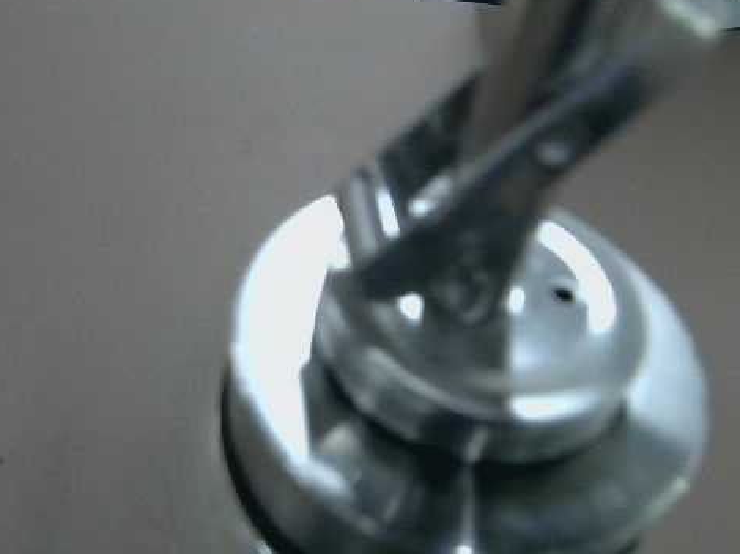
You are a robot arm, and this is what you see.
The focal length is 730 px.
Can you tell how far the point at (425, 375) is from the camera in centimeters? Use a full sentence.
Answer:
From the lens, the point at (425, 375) is about 15.6 cm away.
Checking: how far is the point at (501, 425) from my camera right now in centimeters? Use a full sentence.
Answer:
From the lens, the point at (501, 425) is about 15.5 cm away.
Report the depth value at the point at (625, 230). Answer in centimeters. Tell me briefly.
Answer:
The depth at the point at (625, 230) is 35.3 cm.
